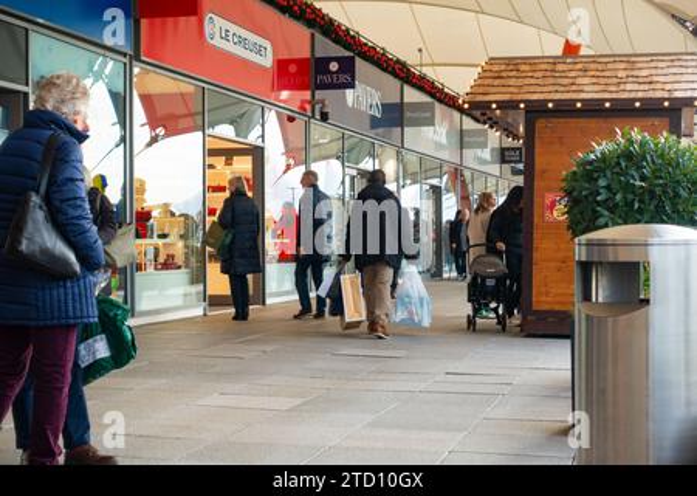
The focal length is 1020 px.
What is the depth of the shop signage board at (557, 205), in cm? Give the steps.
Edges: (554, 192), (554, 222)
Actual size ≈ 31.8 cm
Apparent size = 222 - 192 = 30 px
Distance = focal length * actual size / apparent size = 1020 * 31.8 / 30 = 1081.2 cm
